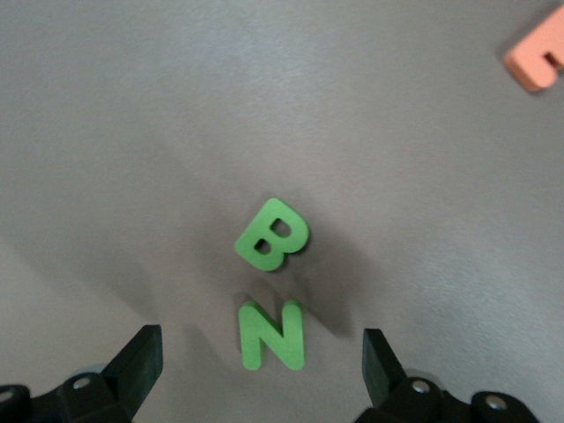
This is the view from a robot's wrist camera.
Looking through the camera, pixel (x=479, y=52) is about fourteen centimetres away.
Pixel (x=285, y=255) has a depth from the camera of sixteen centimetres.
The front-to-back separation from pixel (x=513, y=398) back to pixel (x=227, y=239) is seven centimetres.
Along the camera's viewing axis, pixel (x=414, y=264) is sixteen centimetres out.
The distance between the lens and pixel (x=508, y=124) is fourteen centimetres.
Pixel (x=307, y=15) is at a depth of fifteen centimetres.
